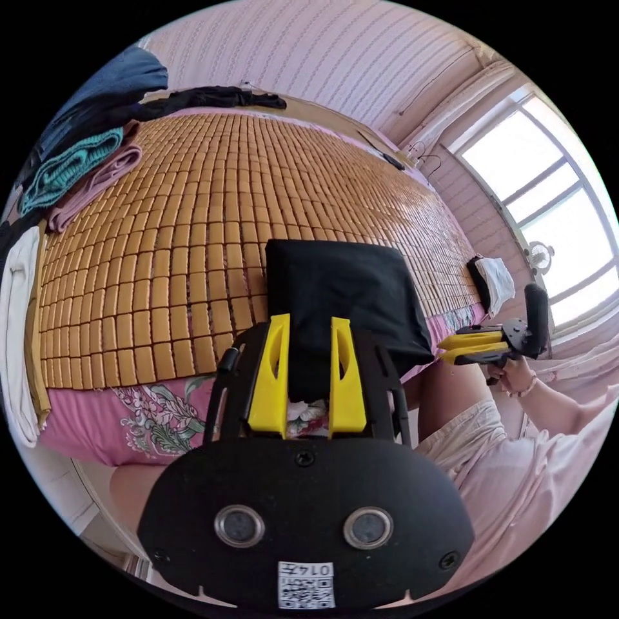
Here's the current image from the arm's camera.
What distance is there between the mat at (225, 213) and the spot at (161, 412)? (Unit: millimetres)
286 mm
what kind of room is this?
a bedroom
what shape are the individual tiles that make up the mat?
small rounded rectangles
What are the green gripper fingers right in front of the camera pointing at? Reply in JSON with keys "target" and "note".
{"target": "black folded cloth", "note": "the gripper fingers are yellow, not green"}
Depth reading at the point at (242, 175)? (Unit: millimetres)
281 mm
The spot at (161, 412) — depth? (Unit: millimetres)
139 mm
